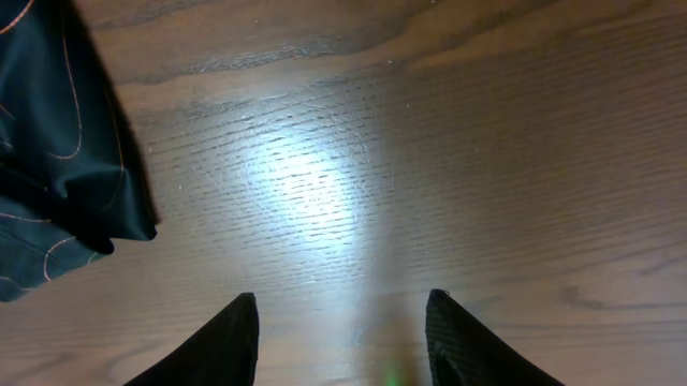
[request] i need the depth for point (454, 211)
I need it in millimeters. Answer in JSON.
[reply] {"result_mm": 212}
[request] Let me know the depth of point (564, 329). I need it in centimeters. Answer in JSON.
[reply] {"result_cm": 28.3}
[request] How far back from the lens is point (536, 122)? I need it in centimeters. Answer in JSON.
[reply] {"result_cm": 17.9}
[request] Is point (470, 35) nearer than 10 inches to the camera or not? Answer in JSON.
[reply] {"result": true}
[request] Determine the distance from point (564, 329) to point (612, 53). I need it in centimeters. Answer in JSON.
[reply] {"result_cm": 22.4}
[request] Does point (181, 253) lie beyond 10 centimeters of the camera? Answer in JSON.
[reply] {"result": true}
